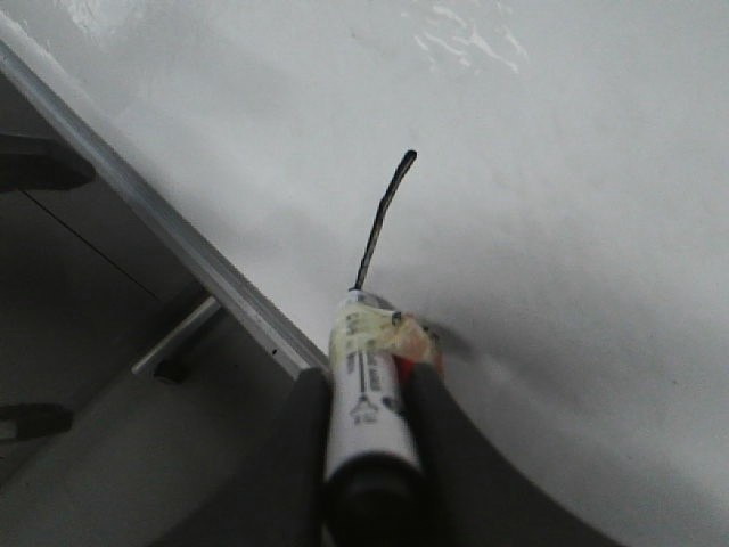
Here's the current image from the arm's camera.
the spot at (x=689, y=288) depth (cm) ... 13
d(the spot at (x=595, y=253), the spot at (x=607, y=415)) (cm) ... 4
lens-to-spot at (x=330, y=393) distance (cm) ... 10
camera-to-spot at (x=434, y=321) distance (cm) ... 18
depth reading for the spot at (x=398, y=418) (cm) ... 9
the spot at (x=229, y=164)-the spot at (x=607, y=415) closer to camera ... spot at (x=607, y=415)
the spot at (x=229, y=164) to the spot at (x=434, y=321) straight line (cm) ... 11
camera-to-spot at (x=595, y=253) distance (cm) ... 14
